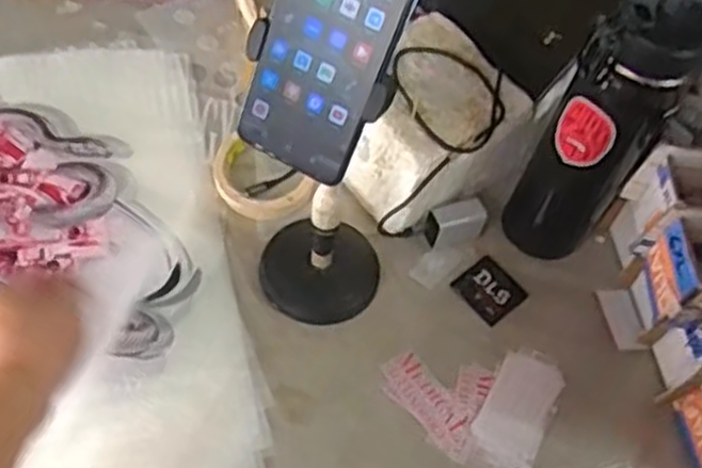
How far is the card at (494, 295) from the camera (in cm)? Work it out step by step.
Edges: (468, 268), (511, 312)
Actual size ≈ 5.8 cm
Apparent size = √((511 − 468)² + (312 − 268)²) = 62 px
Focal length ≈ 800 px
Distance from the camera = focal length × actual size / apparent size = 800 × 5.8 / 62 = 74.8 cm
